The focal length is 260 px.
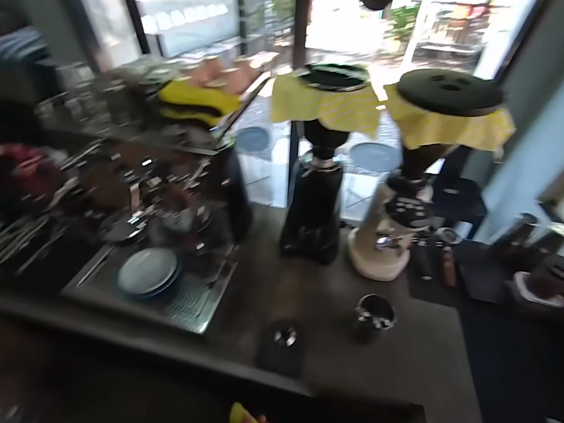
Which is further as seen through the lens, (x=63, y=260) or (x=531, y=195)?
(x=531, y=195)

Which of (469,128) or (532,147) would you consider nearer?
(469,128)

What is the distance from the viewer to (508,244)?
929mm

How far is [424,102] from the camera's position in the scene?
60.6 cm

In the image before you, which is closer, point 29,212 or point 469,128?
point 469,128

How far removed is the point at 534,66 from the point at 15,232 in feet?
7.867

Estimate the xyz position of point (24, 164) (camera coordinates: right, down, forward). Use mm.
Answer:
(-1146, -210, 1159)

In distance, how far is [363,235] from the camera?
0.927m

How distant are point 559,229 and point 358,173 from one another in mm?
1596

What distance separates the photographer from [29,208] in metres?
1.136

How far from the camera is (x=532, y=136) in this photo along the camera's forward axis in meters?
1.285

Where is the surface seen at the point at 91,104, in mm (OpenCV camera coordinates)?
(-435, -244, 594)

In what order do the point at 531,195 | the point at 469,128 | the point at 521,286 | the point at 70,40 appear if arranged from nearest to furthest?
the point at 469,128 → the point at 521,286 → the point at 531,195 → the point at 70,40

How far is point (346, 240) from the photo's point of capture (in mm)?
974

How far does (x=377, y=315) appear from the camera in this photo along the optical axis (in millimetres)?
687

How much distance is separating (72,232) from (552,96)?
86.22 inches

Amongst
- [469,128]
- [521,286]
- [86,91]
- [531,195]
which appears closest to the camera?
[469,128]

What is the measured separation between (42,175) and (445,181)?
84.14 inches

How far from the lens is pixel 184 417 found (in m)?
1.113

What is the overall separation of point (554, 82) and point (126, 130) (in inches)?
69.91

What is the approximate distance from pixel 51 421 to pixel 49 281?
2.507 feet

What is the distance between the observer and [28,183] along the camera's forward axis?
1174 mm

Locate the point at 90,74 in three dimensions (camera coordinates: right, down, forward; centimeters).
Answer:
(-42.7, -30.7, 58.3)
